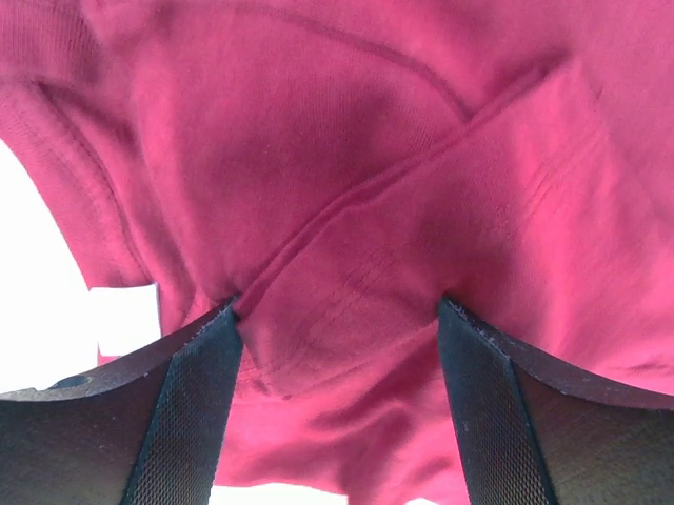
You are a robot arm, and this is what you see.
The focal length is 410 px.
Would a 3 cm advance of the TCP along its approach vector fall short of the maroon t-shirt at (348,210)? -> No.
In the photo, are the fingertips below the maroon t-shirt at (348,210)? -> Yes.
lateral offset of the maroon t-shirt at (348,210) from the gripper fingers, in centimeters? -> Right: 0.2 cm.
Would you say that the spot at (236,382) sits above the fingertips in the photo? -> No.
